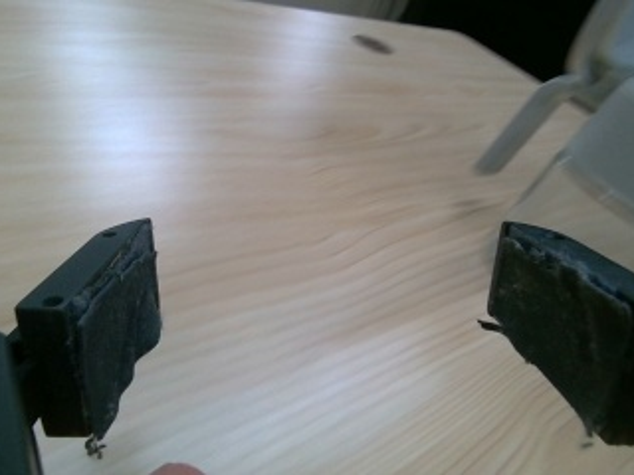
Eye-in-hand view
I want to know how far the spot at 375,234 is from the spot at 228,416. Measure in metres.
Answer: 0.128
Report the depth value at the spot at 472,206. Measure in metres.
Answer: 0.290
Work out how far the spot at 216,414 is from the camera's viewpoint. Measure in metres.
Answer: 0.135
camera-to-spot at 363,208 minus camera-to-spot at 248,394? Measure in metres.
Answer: 0.102
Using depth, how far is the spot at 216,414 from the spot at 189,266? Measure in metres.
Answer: 0.063
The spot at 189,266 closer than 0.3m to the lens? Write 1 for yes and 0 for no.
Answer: 1
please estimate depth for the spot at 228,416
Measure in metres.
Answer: 0.136
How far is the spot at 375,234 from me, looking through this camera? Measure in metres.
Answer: 0.233
